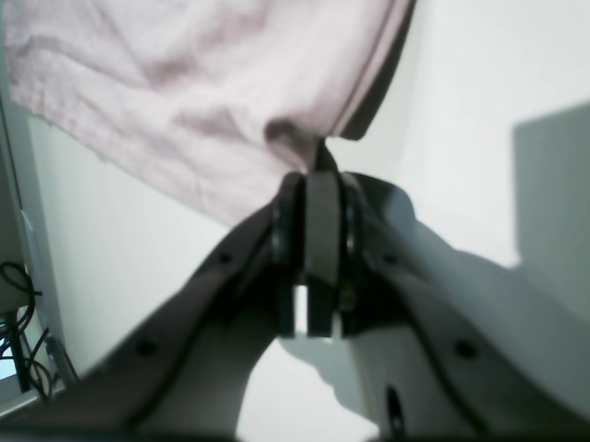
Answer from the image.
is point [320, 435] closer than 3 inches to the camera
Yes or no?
no
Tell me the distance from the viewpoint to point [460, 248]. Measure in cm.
10.4
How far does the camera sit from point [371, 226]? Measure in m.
0.093
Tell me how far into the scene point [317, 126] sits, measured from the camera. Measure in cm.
12.5
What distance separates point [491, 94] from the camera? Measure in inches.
3.5
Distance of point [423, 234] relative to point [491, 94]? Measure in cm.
4.1
